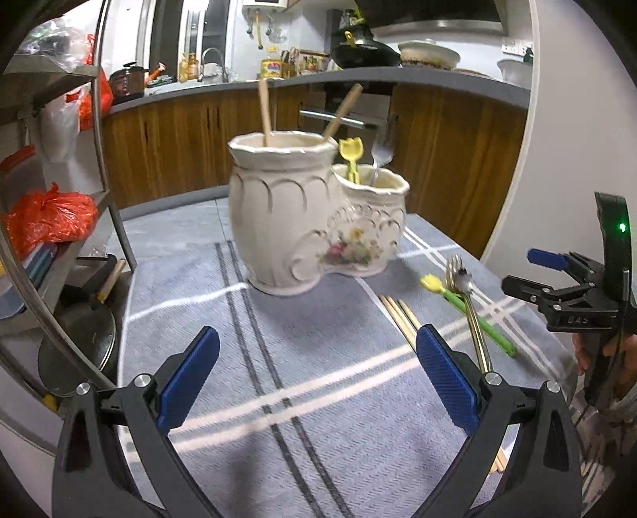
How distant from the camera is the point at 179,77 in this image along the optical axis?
4.310ft

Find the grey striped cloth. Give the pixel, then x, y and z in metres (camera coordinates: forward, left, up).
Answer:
(319, 359), at (0.177, -0.003, -0.074)

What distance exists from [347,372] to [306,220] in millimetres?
116

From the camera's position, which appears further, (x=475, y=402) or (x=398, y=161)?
(x=398, y=161)

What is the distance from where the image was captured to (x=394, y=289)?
244 mm

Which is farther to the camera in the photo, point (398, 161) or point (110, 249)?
point (110, 249)

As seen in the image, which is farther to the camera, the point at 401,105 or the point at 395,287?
the point at 401,105

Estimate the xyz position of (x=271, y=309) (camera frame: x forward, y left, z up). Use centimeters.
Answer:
(21.3, 3.9, -4.2)

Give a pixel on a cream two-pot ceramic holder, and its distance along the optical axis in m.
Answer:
[315,211], 0.175 m

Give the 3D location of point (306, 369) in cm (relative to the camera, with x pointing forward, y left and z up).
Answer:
(16.9, 0.7, -7.9)

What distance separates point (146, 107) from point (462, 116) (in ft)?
5.077

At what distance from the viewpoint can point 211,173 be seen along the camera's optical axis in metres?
1.434

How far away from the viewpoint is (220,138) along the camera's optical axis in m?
1.323

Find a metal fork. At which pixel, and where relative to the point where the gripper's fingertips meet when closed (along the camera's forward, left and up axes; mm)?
[382, 154], offset (120, -76, 156)

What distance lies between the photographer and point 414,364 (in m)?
0.174

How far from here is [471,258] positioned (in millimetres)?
300

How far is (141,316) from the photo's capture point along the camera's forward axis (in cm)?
18.4

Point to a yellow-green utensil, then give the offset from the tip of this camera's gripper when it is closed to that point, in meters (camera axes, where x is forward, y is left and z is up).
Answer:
(351, 159), offset (0.116, -0.039, 0.144)

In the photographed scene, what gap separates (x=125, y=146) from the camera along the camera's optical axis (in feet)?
3.380

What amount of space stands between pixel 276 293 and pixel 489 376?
0.189 metres

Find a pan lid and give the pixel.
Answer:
(80, 339)

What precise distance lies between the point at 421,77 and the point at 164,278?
2.081 feet
